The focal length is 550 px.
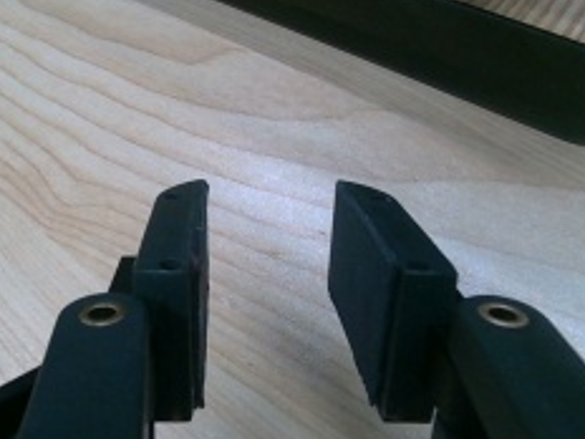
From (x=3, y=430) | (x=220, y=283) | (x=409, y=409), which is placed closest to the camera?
(x=3, y=430)

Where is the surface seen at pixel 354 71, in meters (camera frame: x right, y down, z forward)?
(0.018, -0.044, 0.168)

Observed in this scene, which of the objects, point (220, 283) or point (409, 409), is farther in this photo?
point (220, 283)

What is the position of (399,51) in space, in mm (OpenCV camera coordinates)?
(29, -47, 157)

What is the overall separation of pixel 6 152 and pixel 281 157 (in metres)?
0.092

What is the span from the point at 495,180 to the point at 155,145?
0.314 ft

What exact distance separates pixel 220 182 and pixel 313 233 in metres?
0.031

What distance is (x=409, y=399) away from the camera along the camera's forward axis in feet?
0.269

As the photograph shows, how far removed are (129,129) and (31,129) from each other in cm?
3.7

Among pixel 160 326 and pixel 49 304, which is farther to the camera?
pixel 49 304

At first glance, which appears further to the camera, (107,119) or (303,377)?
(107,119)

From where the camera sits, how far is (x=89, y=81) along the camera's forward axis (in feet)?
0.596

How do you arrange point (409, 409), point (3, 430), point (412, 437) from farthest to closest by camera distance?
1. point (412, 437)
2. point (409, 409)
3. point (3, 430)

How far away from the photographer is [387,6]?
5.77 inches

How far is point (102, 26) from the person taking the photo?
19.5 centimetres

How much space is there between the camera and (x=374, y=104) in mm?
161

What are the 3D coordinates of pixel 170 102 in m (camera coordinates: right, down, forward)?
(-0.039, -0.038, 0.172)

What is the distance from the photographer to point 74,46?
191 millimetres

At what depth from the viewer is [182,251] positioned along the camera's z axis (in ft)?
0.255

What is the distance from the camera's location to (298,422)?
0.401 feet

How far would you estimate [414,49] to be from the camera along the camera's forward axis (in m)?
0.153

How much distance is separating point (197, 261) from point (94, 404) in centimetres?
2.9
